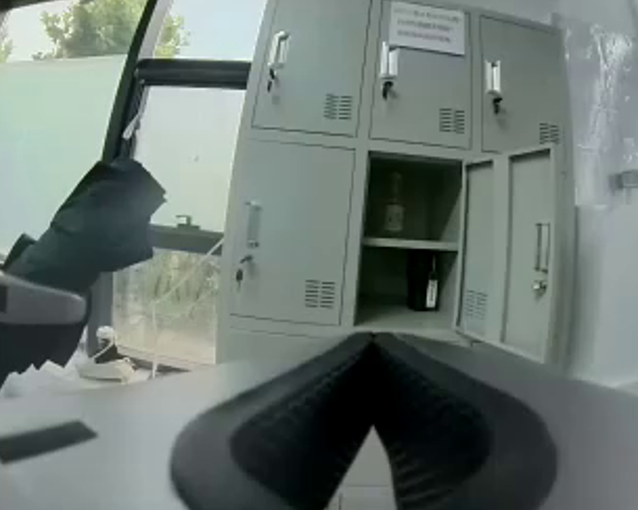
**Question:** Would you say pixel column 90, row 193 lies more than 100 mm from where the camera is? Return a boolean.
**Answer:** true

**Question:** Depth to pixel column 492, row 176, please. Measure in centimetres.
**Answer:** 61.6 cm

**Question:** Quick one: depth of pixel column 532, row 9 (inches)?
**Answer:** 39.3 in

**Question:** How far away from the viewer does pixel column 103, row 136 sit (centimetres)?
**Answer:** 152.7 cm

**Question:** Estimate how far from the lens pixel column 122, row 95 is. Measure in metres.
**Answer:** 1.415 m

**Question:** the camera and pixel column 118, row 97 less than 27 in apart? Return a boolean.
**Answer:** false

